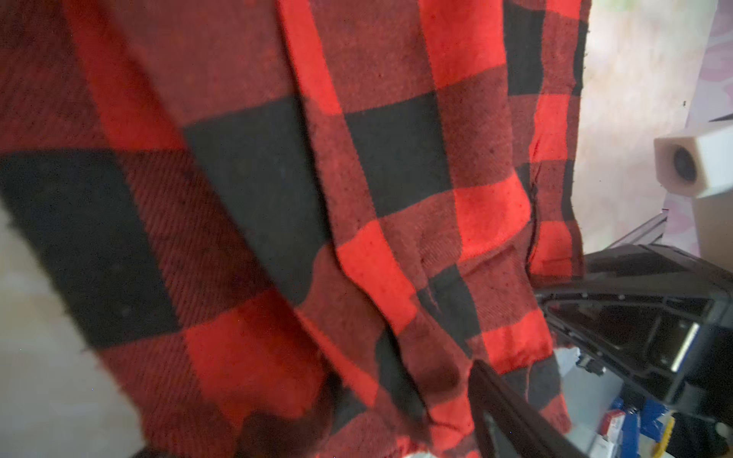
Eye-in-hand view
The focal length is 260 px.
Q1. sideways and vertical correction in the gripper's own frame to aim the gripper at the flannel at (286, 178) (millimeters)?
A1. It's 21 mm left and 66 mm up.

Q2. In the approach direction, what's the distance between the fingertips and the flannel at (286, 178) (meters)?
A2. 0.014 m or so.

